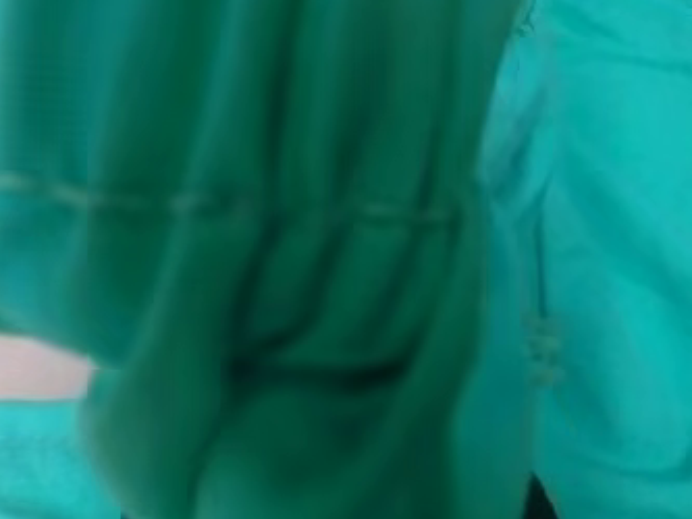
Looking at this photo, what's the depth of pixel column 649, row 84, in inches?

The camera is 8.7 in from pixel column 649, row 84.

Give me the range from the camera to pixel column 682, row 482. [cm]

That's 18.1 cm.

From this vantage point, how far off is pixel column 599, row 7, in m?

Roughly 0.233 m from the viewpoint.

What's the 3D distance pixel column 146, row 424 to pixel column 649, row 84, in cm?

It comes to 18.7 cm.

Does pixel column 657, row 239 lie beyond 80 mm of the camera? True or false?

true

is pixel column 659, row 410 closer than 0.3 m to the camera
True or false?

true

